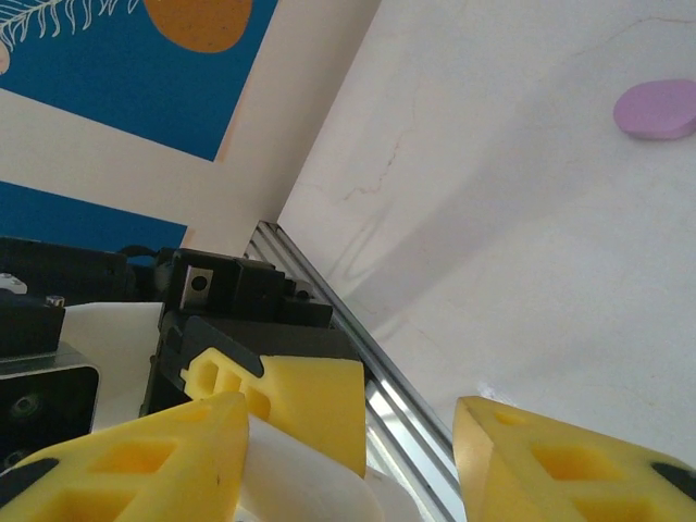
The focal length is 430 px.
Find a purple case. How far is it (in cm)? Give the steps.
Pixel: (656, 109)
Endpoints: (654, 81), (654, 139)
Size in pixels = 139 - 81 = 58 px
Real size ≈ 4.5 cm
Distance = focal length × real size / size in pixels = 430 × 4.5 / 58 = 33.4 cm
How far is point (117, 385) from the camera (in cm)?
15.8
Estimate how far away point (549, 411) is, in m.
0.365
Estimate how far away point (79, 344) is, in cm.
14.6
